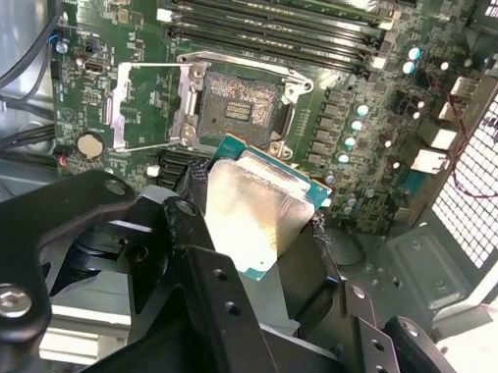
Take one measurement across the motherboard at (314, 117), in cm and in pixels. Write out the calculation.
Physical size ≈ 30.5 cm
Endpoints: (56, 117), (455, 117)
Size in pixels = 455 − 56 = 399 px
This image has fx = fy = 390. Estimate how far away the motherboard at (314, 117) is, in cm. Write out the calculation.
Distance = focal length × physical size ÷ size in pixels = 390 × 30.5 ÷ 399 = 29.8 cm
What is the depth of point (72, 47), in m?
0.28
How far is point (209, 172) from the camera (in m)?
0.14
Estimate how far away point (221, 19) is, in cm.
26.4
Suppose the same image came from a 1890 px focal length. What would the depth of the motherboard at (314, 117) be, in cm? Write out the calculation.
Distance = focal length × physical size ÷ size in pixels = 1890 × 30.5 ÷ 399 = 144.5 cm
